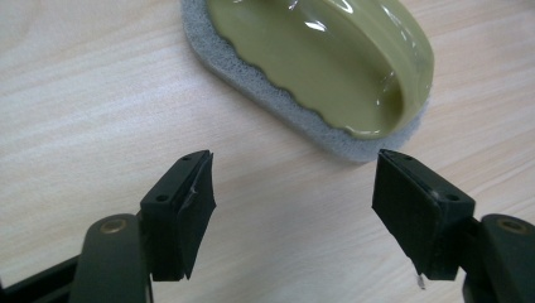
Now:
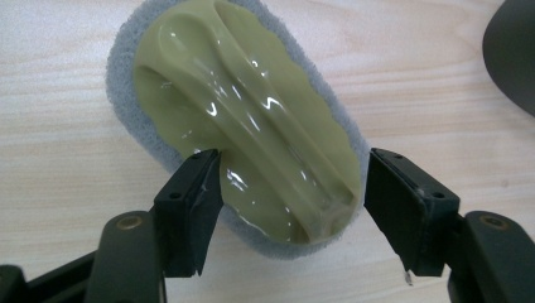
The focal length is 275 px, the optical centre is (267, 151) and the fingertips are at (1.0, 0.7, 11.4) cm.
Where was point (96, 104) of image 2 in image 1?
[173, 60]
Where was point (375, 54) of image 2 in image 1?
out of view
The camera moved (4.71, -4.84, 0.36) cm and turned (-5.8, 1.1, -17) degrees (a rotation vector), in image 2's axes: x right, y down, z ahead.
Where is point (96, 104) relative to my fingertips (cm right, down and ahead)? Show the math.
Same point in image 1: (173, 60)
Lens distortion: small
With the camera's turn undone = (173, 60) rotated by (5.8, -1.1, 17) degrees = (199, 2)
Shift in x = 199 - 96 = 103 px
Pixels from centre = 199 - 267 = -68 px
Depth = (focal length · move right - pixels from centre · move ahead) / shift = (275 · 4.71 - (-68) · 0.36) / 103 = (1295.25 - (-24.48)) / 103 = 1319.73 / 103 = 12.8 cm
Right of the camera = (x - centre x) · depth / focal length = (96 - 267) · 12.8 / 275 = -8.0 cm
Down from the camera = (y - centre y) · depth / focal length = (104 - 151) · 12.8 / 275 = -2.2 cm
Offset = (right, down, depth) - fingertips = (-8.0, -2.2, 12.8) - (1.0, 0.7, 11.4) = (-9.0, -2.9, 1.4) cm
Between the fingers? no
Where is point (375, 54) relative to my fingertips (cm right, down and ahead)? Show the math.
Same point in image 1: out of view, so can't triangulate
Estimated depth ≈ 15.1 cm
Right of the camera = (x - centre x) · depth / focal length = (375 - 267) · 15.1 / 275 = 5.9 cm
Down from the camera = (y - centre y) · depth / focal length = (54 - 151) · 15.1 / 275 = -5.3 cm
Offset = (right, down, depth) - fingertips = (5.9, -5.3, 15.1) - (1.0, 0.7, 11.4) = (4.9, -6.0, 3.7) cm
Between the fingers? no
